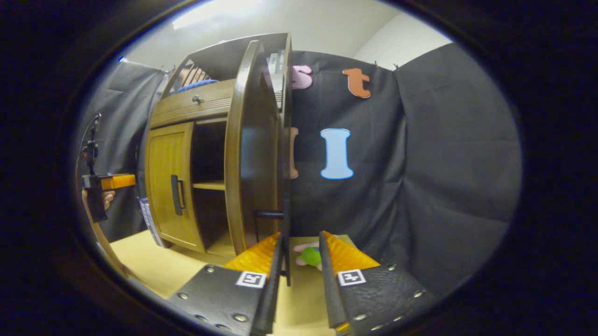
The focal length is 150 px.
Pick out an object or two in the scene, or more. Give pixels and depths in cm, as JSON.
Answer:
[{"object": "green toy", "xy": [310, 255], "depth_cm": 48.7}]

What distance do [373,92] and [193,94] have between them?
101.2 cm

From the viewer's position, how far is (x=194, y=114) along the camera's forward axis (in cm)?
35.2

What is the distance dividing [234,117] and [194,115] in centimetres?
40.4

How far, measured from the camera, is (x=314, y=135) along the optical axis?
0.766 m

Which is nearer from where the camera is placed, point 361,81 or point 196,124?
point 196,124

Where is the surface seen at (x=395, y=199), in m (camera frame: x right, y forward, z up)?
(0.632, 0.829, -0.212)

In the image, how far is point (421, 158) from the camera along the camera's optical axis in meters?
0.666

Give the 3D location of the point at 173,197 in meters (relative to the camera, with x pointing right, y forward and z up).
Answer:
(-0.389, 0.337, -0.091)

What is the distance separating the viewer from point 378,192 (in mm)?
824

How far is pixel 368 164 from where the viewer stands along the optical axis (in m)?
0.791

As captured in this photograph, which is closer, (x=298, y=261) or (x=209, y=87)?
(x=209, y=87)

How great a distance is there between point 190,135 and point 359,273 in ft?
1.668

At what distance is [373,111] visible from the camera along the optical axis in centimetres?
78.2

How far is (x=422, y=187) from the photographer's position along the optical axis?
64.8cm

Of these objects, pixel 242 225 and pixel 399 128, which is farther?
pixel 399 128

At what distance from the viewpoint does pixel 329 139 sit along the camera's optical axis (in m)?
0.768

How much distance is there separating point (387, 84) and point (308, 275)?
1366 millimetres
